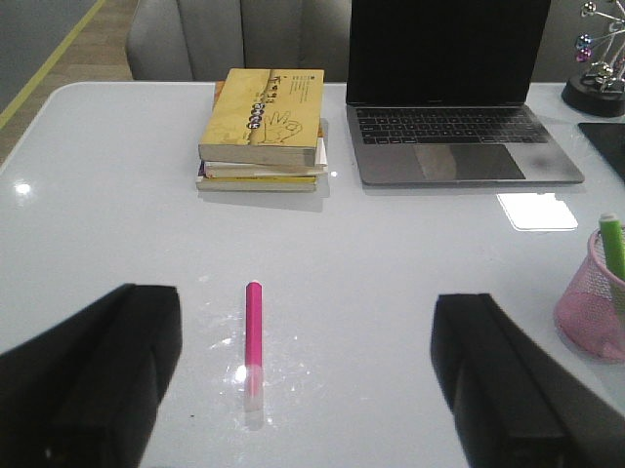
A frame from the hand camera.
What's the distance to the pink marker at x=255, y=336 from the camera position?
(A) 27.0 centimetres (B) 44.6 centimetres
B
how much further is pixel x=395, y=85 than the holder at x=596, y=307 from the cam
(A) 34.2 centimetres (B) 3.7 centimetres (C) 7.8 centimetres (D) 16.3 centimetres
A
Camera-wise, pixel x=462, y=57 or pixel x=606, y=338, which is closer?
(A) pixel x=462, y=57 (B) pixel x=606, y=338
B
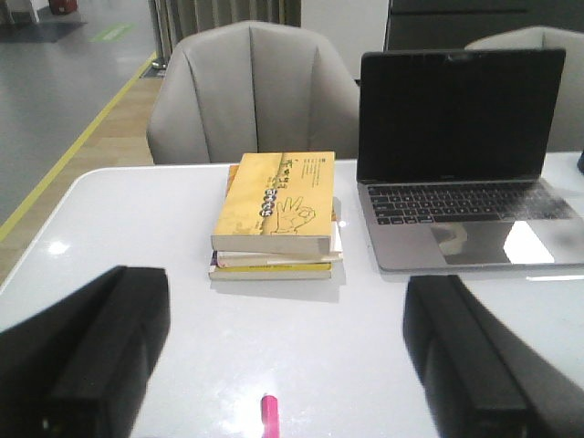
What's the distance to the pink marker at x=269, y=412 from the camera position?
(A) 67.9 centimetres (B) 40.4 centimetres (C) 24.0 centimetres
B
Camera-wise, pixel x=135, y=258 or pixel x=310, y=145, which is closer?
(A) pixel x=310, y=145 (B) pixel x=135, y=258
B
